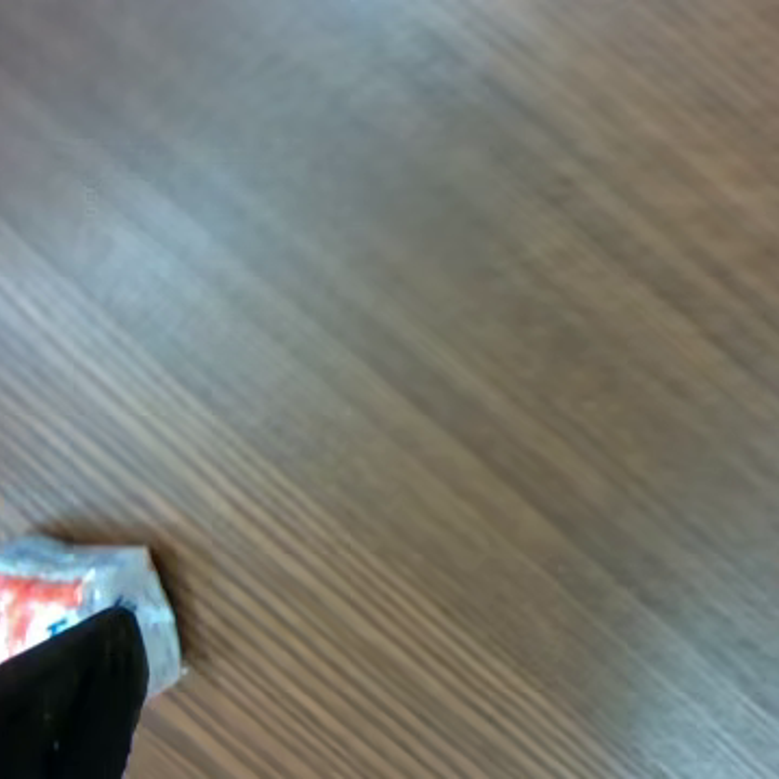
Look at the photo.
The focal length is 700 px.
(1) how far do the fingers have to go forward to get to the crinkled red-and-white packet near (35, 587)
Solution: 9.5 centimeters
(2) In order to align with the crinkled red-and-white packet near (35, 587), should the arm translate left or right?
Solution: left
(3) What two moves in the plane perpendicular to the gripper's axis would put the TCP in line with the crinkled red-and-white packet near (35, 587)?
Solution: left by 13.7 centimeters; down by 7.3 centimeters
